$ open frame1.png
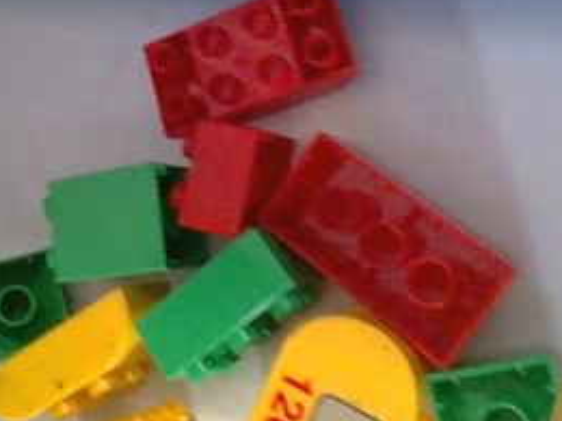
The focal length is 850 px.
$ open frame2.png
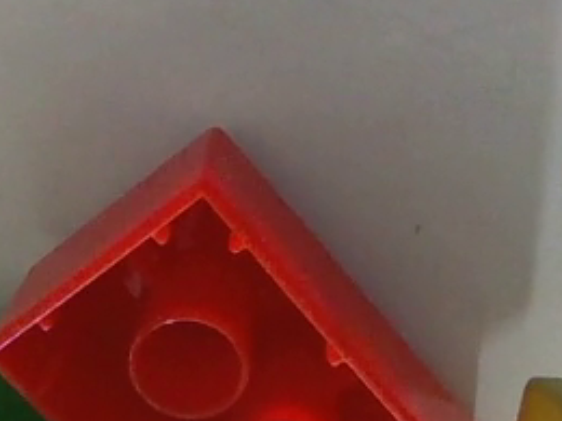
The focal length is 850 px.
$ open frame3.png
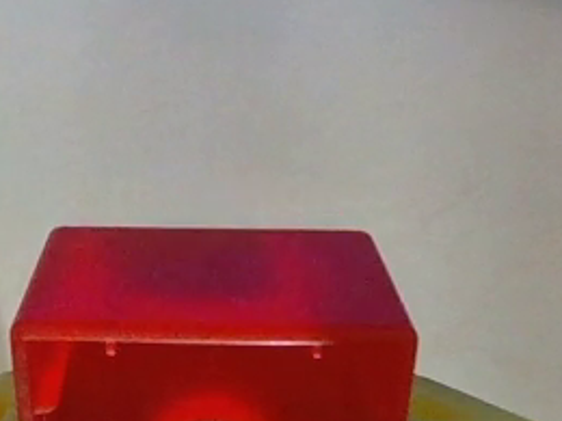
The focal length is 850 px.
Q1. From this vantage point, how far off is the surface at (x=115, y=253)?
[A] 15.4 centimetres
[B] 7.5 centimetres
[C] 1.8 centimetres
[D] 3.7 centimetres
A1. B

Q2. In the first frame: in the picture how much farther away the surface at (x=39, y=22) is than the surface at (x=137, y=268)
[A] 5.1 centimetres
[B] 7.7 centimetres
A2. A

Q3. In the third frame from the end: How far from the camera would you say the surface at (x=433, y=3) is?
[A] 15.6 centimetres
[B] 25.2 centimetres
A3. B

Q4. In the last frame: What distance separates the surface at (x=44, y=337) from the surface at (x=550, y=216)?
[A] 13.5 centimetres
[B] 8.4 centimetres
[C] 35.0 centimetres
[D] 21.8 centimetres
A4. A

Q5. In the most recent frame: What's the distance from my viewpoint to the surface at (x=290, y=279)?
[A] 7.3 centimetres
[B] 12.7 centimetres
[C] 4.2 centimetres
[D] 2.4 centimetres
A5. A

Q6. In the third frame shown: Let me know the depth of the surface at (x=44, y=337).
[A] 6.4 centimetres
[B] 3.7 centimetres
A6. A

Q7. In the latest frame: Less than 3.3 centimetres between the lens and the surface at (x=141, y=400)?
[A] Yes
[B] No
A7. B

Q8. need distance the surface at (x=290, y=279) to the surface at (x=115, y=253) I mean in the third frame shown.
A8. 1.6 centimetres

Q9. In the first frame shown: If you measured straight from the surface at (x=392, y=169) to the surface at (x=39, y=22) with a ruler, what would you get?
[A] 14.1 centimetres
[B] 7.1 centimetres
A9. A

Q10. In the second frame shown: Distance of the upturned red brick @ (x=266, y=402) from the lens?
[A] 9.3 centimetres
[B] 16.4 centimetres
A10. A

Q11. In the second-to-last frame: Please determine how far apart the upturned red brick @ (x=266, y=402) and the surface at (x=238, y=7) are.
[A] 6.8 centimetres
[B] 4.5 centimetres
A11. B

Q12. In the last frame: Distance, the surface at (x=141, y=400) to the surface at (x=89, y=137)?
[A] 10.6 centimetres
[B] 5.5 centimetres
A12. A

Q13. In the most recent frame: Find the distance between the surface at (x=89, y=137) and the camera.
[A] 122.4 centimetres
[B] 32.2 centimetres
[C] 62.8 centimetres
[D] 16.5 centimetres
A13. D

